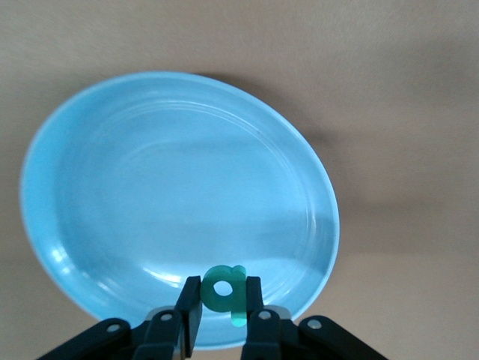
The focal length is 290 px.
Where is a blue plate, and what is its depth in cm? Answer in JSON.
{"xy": [162, 176], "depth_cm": 18.6}
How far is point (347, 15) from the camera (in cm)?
14.8
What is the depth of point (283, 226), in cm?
19.3
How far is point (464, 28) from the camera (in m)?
0.146
